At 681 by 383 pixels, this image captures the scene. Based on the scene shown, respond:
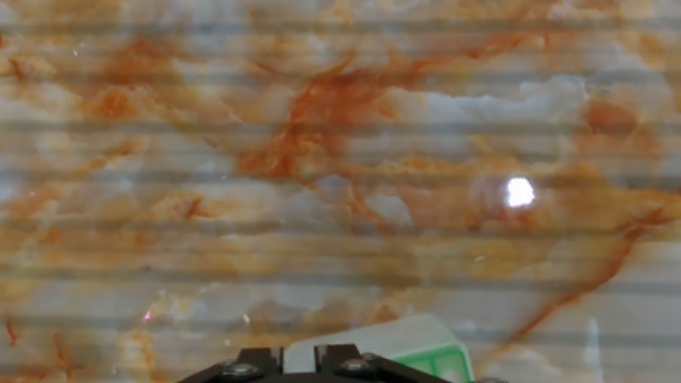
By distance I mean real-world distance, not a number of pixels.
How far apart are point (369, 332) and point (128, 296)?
0.199 m

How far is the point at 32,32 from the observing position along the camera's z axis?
1.732ft

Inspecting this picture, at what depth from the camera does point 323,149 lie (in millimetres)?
520

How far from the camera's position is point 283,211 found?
0.521 metres

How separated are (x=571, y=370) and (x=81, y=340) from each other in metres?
0.393

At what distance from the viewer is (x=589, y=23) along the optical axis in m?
0.513

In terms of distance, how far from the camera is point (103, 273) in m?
0.525

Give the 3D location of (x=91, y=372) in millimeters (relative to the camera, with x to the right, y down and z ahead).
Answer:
(-205, 149, 525)

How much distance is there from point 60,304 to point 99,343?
0.046m

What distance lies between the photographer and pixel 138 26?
0.525 meters

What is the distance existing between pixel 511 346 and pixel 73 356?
353 mm

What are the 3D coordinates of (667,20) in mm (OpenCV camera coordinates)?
(250, -131, 511)

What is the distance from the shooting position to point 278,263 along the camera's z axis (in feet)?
1.708

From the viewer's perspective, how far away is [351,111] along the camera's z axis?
1.703 ft

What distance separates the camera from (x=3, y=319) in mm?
528

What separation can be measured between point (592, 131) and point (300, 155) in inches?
8.96

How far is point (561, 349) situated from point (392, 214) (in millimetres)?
166

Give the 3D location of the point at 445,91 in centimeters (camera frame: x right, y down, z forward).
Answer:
(8.2, -7.9, 51.7)
